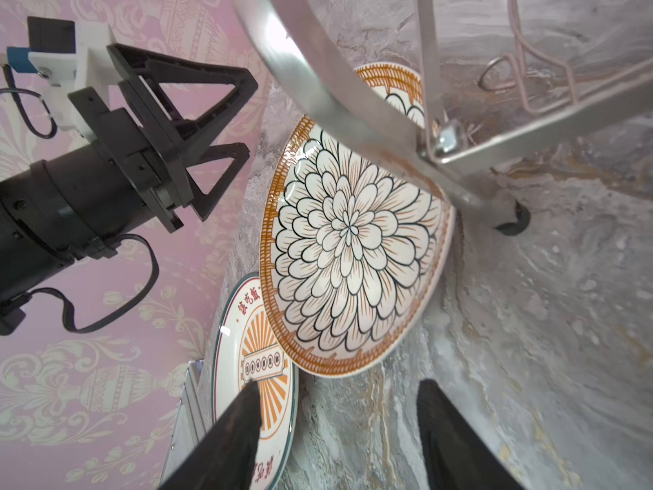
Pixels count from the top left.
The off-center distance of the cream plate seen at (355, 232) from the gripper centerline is 1.7 centimeters to the right.
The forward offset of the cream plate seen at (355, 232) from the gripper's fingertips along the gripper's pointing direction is 14.1 centimeters.
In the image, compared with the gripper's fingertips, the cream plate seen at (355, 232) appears higher.
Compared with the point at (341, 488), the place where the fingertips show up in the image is higher.
